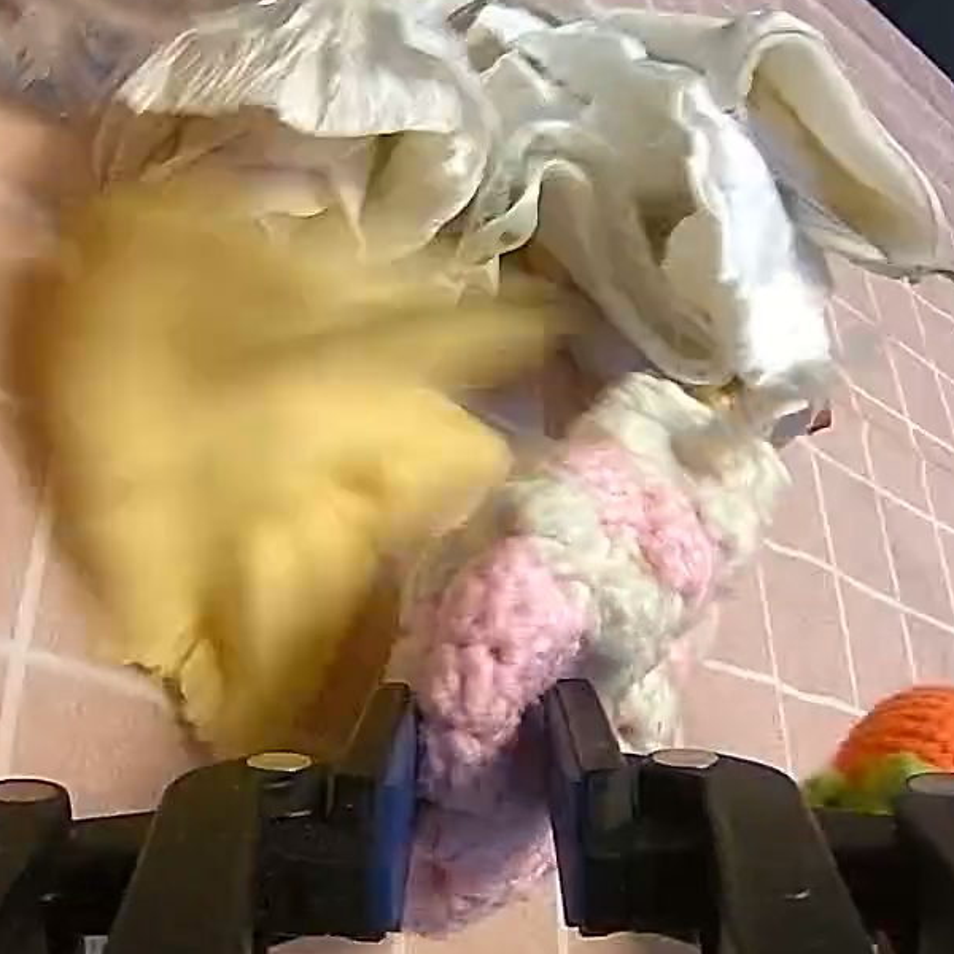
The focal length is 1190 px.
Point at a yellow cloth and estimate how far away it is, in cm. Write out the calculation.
Location: (258, 433)
Edges: (156, 675), (332, 232)
Size in the image = √((332 - 156)² + (675 - 232)²) = 477 px
True size ≈ 8.1 cm
Distance from the camera = focal length × true size / size in the image = 1190 × 8.1 / 477 = 20.2 cm
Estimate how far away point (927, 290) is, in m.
0.530
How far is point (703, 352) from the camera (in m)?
0.228
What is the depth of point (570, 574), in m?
0.144
